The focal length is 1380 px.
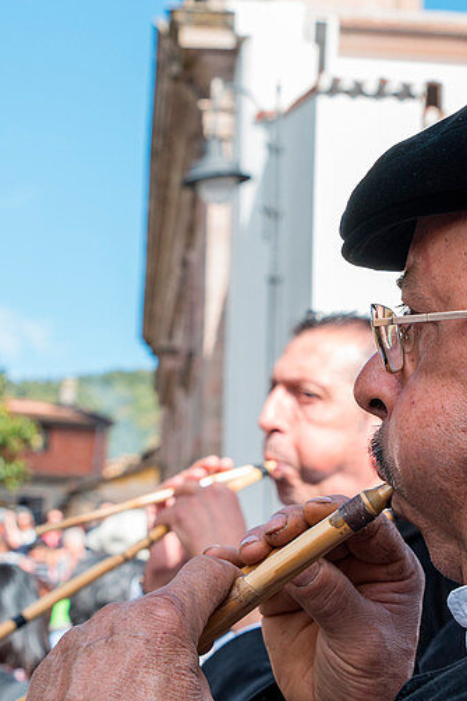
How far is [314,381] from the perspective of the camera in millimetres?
4088

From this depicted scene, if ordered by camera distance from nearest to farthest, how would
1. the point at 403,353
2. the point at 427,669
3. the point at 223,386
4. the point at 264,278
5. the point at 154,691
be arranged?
the point at 154,691, the point at 403,353, the point at 427,669, the point at 264,278, the point at 223,386

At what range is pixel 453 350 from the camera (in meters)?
1.59

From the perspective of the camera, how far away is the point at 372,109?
387 inches

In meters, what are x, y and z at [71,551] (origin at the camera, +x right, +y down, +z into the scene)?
(-1.86, 2.32, 16.17)

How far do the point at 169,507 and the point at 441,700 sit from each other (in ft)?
8.12

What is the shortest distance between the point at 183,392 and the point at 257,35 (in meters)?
12.1

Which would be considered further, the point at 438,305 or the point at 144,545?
the point at 144,545

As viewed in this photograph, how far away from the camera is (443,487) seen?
159 cm

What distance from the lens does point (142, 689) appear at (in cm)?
144

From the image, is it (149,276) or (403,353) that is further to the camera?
(149,276)

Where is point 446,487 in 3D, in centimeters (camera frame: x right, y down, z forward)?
(25, 16, 159)

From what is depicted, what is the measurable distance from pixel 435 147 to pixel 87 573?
259 cm

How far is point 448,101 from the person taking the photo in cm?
1064

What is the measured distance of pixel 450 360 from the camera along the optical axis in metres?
1.60

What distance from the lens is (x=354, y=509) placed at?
1.85m

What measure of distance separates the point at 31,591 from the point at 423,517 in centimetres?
509

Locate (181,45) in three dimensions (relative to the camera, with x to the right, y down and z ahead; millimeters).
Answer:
(-520, -3077, 13865)

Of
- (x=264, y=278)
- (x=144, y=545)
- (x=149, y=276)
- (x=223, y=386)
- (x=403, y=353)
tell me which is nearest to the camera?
(x=403, y=353)

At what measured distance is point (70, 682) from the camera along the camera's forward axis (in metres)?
1.46

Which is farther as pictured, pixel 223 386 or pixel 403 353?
pixel 223 386

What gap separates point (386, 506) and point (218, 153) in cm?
1043

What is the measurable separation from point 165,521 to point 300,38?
10.3 meters
